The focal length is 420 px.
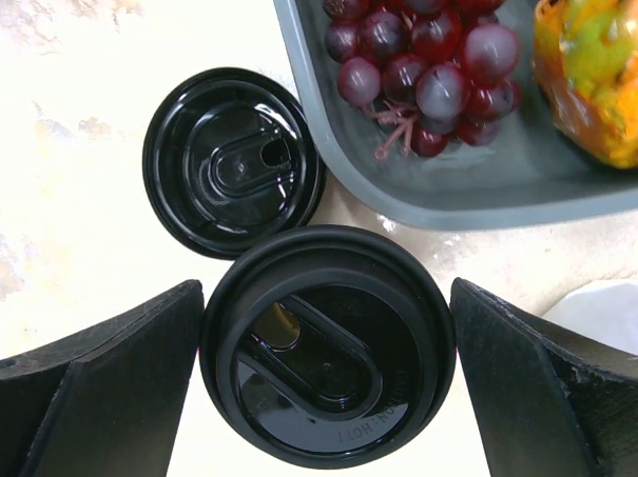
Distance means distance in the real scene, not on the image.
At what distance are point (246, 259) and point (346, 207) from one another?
0.353 feet

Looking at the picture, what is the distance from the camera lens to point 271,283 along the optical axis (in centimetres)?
12.7

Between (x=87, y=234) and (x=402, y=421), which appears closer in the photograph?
(x=402, y=421)

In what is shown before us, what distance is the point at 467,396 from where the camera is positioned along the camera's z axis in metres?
0.240

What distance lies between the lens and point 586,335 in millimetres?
187

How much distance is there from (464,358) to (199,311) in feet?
0.291

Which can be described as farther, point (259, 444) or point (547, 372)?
point (259, 444)

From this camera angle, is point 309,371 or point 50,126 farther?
point 50,126

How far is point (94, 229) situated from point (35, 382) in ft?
0.658

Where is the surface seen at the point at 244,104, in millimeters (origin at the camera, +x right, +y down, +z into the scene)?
(-36, -65, 201)

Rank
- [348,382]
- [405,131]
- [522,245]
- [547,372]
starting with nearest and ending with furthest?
[547,372] < [348,382] < [405,131] < [522,245]

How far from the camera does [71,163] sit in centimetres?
24.0

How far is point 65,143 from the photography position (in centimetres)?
23.9

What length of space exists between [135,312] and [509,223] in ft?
0.457

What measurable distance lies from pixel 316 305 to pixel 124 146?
169 millimetres

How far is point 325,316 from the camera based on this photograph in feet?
0.427

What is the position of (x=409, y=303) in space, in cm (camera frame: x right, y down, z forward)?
(2.8, 2.0, 12.6)

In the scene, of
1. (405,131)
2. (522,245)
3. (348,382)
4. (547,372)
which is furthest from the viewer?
(522,245)

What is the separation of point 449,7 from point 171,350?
0.513 ft

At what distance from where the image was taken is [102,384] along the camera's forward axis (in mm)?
83

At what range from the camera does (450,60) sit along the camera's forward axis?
0.162 meters

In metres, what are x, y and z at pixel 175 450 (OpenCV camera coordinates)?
(-0.089, 0.132, 0.258)

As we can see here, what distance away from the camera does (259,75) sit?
18.8 centimetres
